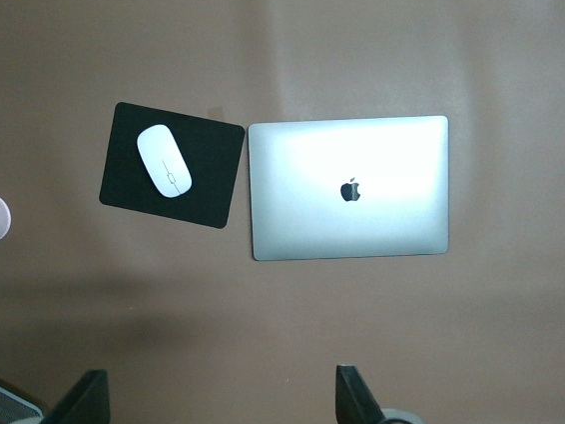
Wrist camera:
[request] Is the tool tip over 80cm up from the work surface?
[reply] no
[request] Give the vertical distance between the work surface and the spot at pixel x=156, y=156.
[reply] 2.2cm
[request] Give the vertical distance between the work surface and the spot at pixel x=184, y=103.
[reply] 0.0cm
